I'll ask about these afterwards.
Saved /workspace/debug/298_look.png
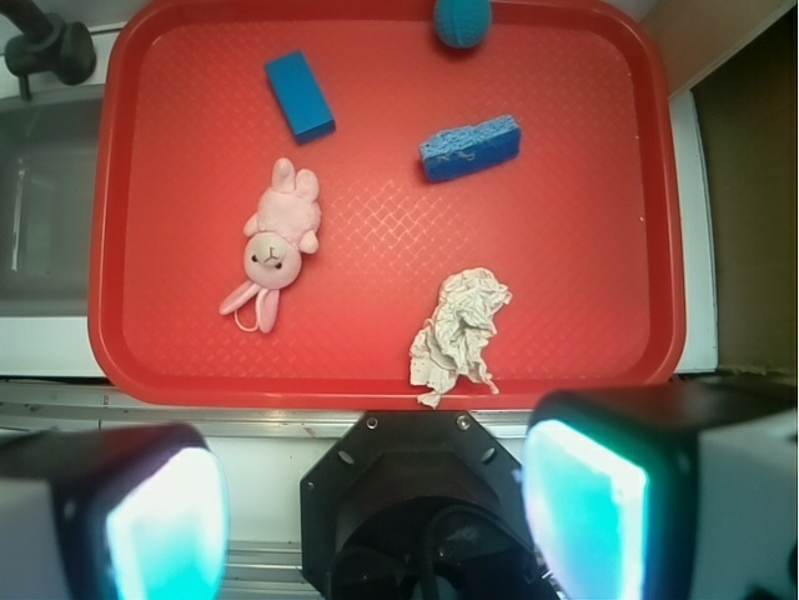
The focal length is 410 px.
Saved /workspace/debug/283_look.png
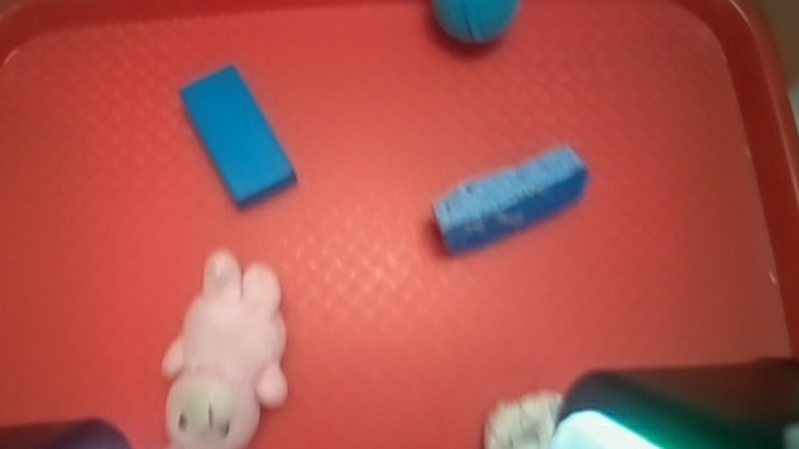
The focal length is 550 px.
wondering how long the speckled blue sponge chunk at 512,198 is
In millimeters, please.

70 millimetres

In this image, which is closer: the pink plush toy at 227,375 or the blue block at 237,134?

the pink plush toy

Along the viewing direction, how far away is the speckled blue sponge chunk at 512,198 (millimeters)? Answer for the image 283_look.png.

229 millimetres

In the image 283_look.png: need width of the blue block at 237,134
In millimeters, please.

29 millimetres

